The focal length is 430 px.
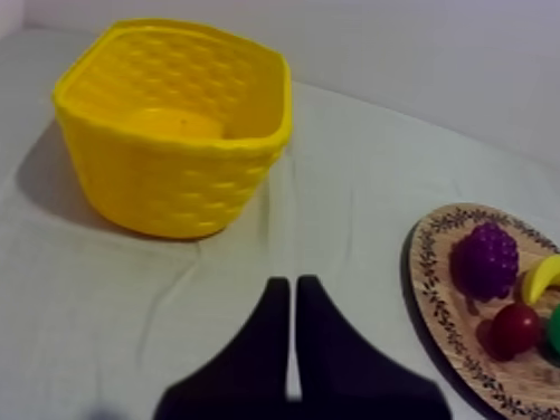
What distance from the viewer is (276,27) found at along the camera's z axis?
628 mm

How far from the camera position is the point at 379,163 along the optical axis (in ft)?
1.843

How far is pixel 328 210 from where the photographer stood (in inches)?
18.00

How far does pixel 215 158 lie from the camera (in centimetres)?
29.3

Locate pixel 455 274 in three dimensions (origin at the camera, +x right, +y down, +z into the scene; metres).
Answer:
(0.183, 0.067, 0.422)

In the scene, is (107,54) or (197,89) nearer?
(107,54)

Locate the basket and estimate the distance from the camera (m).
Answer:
[178, 121], 0.489 m

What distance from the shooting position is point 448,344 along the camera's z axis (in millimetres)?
345

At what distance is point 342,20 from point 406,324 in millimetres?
472

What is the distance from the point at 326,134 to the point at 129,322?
0.382 meters

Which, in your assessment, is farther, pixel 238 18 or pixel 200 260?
pixel 238 18

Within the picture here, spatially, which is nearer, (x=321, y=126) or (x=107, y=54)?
(x=107, y=54)

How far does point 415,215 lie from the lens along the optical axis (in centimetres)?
49.8

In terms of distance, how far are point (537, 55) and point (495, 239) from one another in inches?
17.37

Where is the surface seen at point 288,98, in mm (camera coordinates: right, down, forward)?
(8, -96, 364)

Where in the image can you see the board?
(436, 293)

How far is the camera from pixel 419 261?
41.6 cm

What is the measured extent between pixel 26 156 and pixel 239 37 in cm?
26.2

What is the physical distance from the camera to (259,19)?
0.621m
